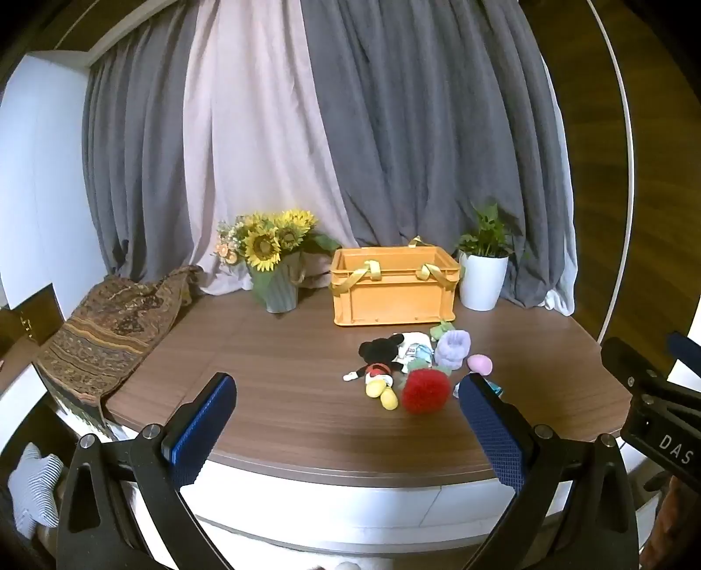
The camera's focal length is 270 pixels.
the plush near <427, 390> is the destination; in depth from the camera, the white plant pot near <483, 279> goes closer
In this picture, the white plant pot near <483, 279> is positioned, with respect to the patterned cloth near <120, 321>, to the right.
The side of the image the patterned cloth near <120, 321> must move toward to reach the crate near <378, 286> is the right.
depth from camera, the plush vs the patterned cloth near <120, 321>: closer
